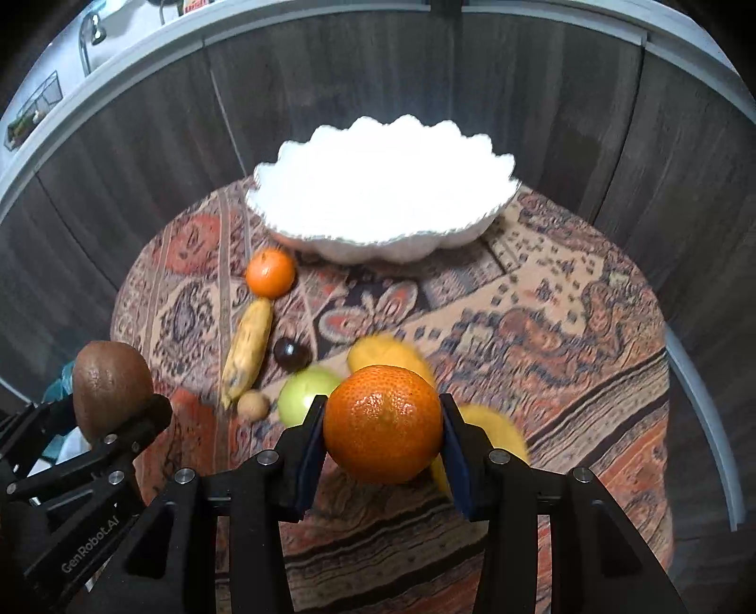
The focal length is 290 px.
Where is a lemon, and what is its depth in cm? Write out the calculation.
Position in the image: (376, 348)
Endpoints: (350, 349), (426, 363)
Apparent size = √((426 − 350)² + (363 − 349)²) = 77 px
True size ≈ 5.4 cm
Depth = focal length × true size ÷ apparent size = 290 × 5.4 ÷ 77 = 20.3 cm
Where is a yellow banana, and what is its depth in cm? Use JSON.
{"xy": [245, 357], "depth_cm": 20.0}
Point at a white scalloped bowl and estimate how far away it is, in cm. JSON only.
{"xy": [400, 190], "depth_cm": 33.1}
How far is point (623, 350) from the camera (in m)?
0.197
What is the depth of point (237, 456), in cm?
17.9
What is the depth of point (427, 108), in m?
0.479
